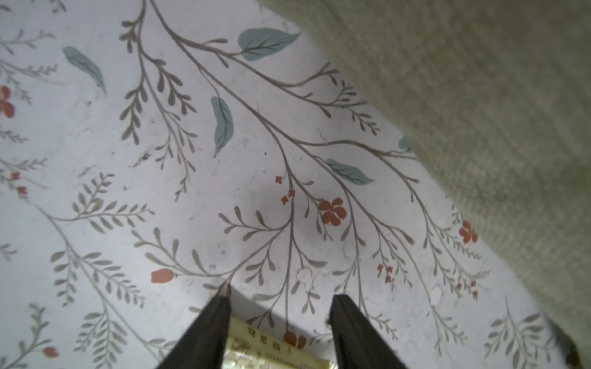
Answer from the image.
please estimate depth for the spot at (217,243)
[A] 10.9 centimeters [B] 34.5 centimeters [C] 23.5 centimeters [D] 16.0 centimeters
[A]
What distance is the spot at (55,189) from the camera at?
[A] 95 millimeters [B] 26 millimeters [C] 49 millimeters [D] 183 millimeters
[A]
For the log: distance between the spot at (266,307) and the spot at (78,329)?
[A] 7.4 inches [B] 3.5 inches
[B]
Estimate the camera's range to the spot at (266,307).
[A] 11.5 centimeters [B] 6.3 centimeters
[A]
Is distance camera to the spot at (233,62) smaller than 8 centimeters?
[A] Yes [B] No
[B]
